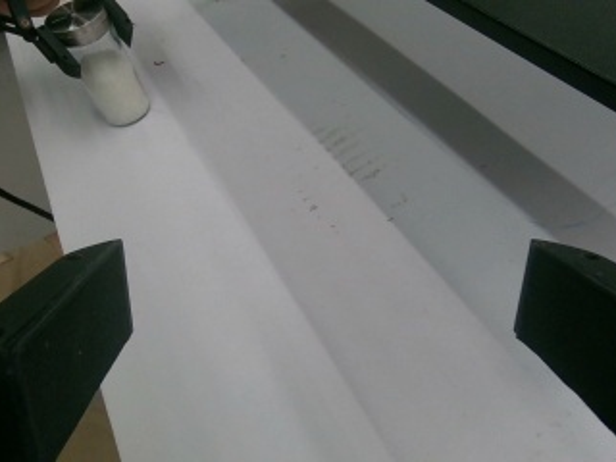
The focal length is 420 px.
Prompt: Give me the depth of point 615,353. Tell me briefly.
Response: Roughly 7.5 centimeters.

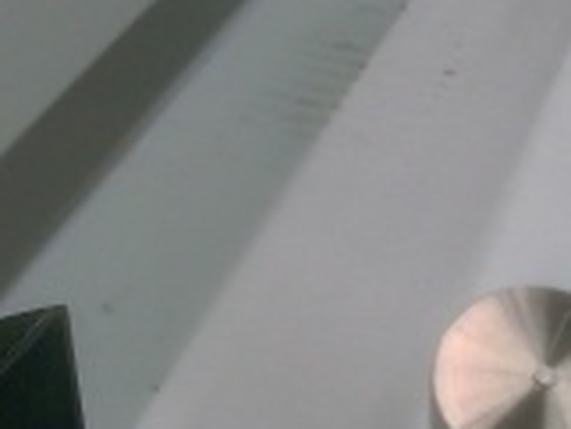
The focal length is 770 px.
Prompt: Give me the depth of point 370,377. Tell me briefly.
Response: Roughly 23.6 centimeters.

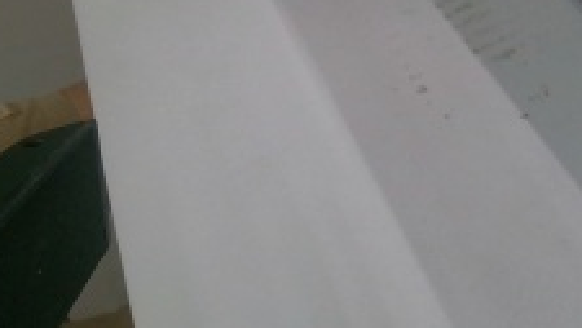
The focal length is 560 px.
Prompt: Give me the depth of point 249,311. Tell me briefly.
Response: Roughly 23.6 centimeters.

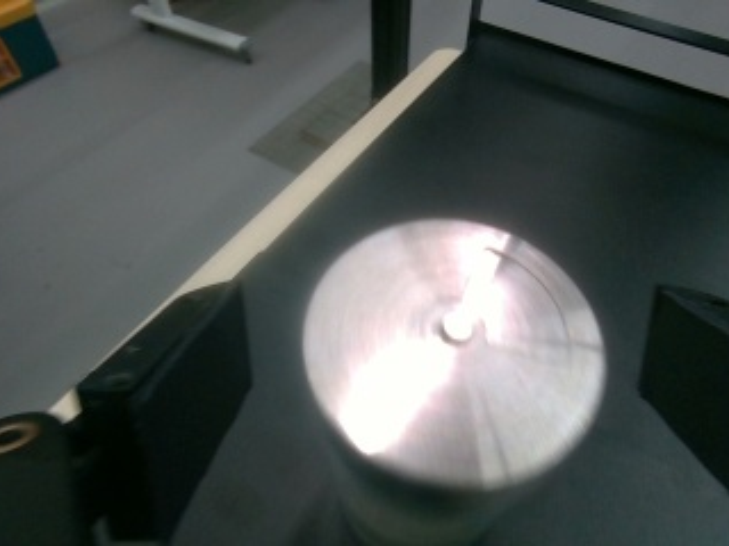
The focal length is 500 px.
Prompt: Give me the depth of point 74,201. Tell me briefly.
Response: Roughly 136.1 centimeters.

